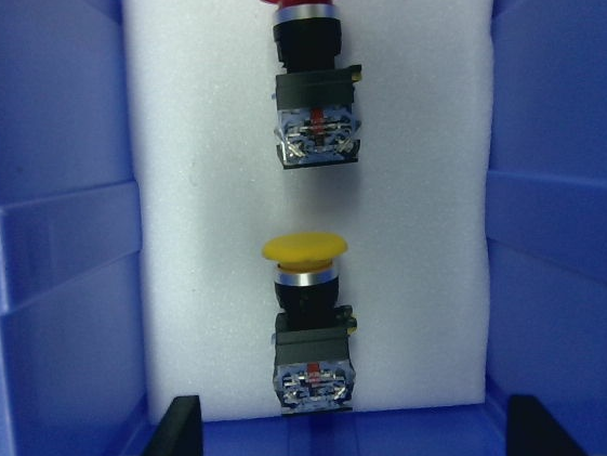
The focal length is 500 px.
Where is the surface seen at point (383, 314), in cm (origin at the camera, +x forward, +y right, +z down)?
(25.1, 4.0, 4.3)

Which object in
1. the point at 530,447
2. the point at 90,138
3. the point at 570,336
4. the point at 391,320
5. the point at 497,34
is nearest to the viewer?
the point at 530,447

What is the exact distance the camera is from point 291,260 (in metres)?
0.217

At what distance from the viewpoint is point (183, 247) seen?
0.246 m

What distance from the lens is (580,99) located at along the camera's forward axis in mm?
165

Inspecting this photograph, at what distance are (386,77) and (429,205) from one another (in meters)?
0.064

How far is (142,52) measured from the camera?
0.233 m

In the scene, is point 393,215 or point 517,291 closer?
point 517,291

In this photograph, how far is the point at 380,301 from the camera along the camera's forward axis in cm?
25.0

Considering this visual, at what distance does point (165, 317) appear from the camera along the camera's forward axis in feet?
0.822

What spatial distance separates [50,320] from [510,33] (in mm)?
211

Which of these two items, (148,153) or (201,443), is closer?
(201,443)

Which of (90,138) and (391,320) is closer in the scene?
(90,138)

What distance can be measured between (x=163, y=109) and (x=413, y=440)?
194 mm

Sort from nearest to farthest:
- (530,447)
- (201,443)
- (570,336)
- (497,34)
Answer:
(530,447) → (201,443) → (570,336) → (497,34)

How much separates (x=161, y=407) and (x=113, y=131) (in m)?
0.137

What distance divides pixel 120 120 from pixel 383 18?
12.9 cm

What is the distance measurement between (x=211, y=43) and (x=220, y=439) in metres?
0.188

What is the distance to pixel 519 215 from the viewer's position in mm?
207

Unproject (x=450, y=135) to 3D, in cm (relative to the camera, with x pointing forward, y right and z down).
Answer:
(23.8, 7.0, -4.4)

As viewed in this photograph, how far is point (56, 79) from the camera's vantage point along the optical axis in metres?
0.176

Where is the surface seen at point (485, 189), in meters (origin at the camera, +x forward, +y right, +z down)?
(0.241, 0.088, -0.019)

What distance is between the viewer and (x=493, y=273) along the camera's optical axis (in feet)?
0.787
